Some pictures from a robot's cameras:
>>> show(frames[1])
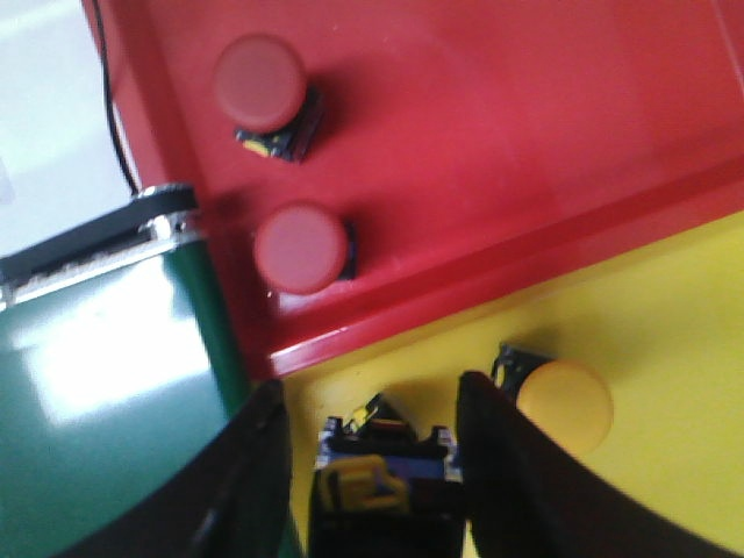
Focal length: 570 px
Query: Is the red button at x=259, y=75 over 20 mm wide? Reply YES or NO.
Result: YES.
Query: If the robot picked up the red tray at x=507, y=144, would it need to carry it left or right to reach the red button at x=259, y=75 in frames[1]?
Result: Left.
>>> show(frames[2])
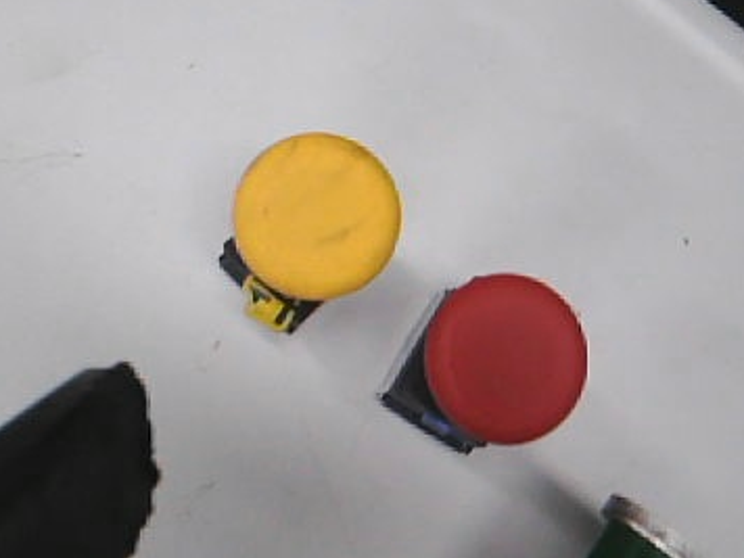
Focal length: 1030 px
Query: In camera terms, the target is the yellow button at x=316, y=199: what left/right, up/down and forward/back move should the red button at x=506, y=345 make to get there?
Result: Left: 44 mm; up: 34 mm; back: 2 mm.
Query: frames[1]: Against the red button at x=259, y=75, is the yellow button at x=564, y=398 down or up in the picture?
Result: Down.
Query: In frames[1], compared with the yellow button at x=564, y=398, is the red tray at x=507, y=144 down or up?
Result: Up.
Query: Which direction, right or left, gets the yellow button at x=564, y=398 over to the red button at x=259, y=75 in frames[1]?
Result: Left.
